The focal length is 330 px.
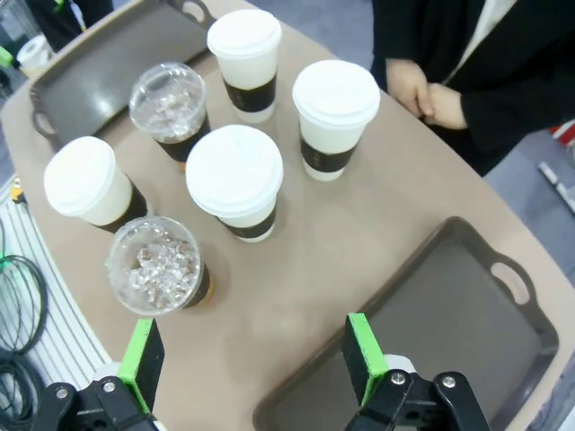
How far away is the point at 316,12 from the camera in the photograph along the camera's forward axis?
5.967ft

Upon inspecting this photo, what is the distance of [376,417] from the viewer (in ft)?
0.240

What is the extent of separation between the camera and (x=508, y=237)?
0.429 metres

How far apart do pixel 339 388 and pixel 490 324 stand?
237 mm

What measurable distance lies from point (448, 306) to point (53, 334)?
72.8cm

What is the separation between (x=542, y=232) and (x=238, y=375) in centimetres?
182.1

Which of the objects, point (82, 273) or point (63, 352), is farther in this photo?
point (63, 352)

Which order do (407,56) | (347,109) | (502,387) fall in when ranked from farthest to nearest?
(407,56), (502,387), (347,109)

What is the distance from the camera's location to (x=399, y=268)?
16.47 inches

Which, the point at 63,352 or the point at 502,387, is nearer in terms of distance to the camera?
the point at 502,387

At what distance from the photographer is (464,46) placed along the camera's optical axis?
1.327ft

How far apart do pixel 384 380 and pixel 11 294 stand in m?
0.814

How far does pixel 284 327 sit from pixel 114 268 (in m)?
0.223

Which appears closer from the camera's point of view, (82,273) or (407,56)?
(82,273)

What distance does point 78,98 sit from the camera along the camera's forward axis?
512 mm

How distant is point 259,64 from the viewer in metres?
0.354

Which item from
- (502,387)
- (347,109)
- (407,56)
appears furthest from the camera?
(407,56)

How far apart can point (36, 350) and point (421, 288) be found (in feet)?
2.466

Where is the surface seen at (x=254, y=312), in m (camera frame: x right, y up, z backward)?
(-0.043, -0.113, -0.404)

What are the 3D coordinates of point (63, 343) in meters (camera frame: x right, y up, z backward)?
(-0.458, -0.243, -0.520)

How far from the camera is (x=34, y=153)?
18.99 inches

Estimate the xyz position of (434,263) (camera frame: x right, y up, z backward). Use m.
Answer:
(0.202, -0.054, -0.418)

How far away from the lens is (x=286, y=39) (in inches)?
21.46
